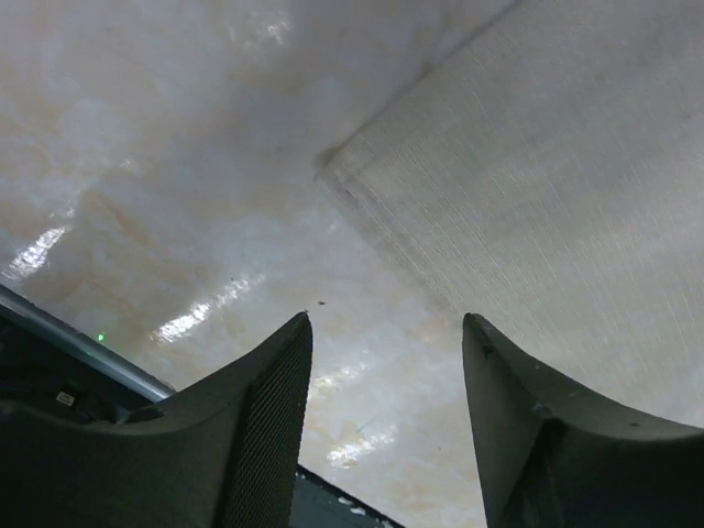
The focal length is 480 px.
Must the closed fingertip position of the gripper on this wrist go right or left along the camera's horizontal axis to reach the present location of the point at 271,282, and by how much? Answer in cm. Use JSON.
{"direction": "left", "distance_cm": 4.3}

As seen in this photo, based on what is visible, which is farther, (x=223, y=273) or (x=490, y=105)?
(x=223, y=273)

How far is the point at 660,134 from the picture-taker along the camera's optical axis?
144 millimetres

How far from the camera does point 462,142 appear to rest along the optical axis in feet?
0.492

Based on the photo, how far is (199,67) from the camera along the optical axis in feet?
0.462

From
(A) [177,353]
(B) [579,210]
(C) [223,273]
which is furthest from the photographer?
(A) [177,353]

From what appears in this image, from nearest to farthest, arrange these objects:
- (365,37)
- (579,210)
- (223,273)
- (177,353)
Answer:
(365,37) → (579,210) → (223,273) → (177,353)

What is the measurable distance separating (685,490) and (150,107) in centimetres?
15.8

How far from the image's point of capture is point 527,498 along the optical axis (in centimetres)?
7.6

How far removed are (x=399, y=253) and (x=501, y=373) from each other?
0.297ft

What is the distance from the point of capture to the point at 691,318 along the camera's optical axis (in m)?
0.195

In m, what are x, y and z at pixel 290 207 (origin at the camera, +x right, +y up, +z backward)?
(-0.021, 0.020, -0.170)

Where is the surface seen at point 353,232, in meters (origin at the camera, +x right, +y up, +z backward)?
(0.001, 0.011, -0.175)

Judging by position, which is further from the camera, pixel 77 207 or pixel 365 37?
pixel 77 207

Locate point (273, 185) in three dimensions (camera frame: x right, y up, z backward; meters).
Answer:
(-0.027, 0.027, -0.165)

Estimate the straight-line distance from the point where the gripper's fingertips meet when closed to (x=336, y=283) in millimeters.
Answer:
48

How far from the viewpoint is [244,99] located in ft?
0.479

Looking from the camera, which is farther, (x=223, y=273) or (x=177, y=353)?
(x=177, y=353)

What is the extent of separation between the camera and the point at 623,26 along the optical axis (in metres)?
0.125

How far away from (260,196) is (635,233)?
0.137m

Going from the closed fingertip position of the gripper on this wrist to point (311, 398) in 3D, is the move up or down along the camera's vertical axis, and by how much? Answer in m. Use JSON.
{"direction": "down", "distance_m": 0.049}

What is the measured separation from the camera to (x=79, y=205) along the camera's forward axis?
174 millimetres

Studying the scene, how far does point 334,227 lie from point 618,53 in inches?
4.12

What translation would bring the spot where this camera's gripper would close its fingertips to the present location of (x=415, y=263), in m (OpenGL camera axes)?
(0.013, 0.020, -0.034)

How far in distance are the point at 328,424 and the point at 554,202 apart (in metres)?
0.166

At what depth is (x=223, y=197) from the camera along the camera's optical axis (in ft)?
0.555

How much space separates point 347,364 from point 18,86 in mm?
159
